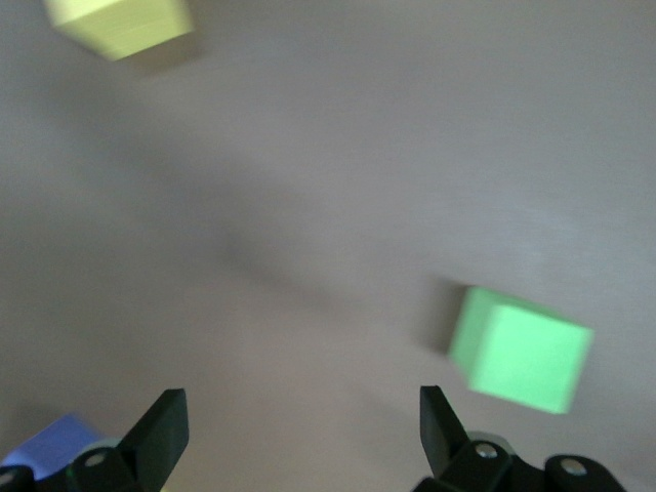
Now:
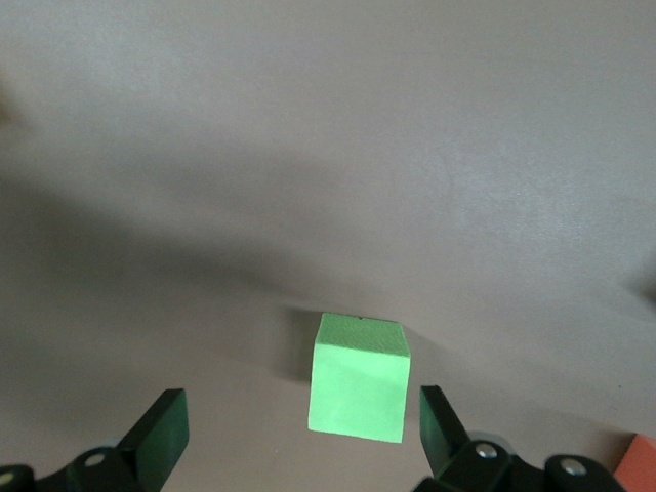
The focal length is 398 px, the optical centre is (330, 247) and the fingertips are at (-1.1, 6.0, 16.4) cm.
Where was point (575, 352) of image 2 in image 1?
out of view
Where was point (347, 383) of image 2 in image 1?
[522, 347]
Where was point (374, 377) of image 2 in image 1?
[546, 345]
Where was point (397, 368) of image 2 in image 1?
[571, 339]
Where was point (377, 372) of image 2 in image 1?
[549, 340]
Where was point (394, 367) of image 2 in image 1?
[568, 337]
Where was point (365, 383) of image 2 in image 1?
[537, 350]
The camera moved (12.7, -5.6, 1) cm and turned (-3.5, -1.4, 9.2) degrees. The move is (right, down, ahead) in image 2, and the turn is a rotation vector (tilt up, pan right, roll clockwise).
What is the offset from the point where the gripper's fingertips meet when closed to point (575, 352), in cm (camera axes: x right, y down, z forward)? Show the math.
Same point in image 1: out of view, so can't triangulate
Depth ≈ 29.0 cm
Right of the camera ≈ 18.1 cm
Down from the camera ≈ 7.7 cm
Offset = (right, down, depth) - fingertips = (18.1, 7.7, 29.0) - (-1.1, 6.0, 16.4) = (19.2, 1.7, 12.6) cm
Between the fingers? no
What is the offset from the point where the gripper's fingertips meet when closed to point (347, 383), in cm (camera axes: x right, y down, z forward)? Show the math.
Same point in image 1: (522, 347)
Lens distortion: small
Without the rotation = (522, 347) rotated by (3.5, 1.4, -9.2) degrees = (544, 290)
Parallax in x = 544 - 347 = 197 px
Pixels from centre = 544 - 330 = 214 px
Depth = (focal length * move right - pixels from centre * move ahead) / parallax = (398 * 12.7 - 214 * 1) / 197 = (5054.6 - 214) / 197 = 4840.6 / 197 = 24.6 cm
Right of the camera = (x - centre x) * depth / focal length = (347 - 330) * 24.6 / 398 = 1.1 cm
Down from the camera = (y - centre y) * depth / focal length = (383 - 247) * 24.6 / 398 = 8.4 cm
Offset = (right, down, depth) - fingertips = (1.1, 8.4, 24.6) - (-1.1, 6.0, 16.4) = (2.2, 2.4, 8.2) cm
Between the fingers? no
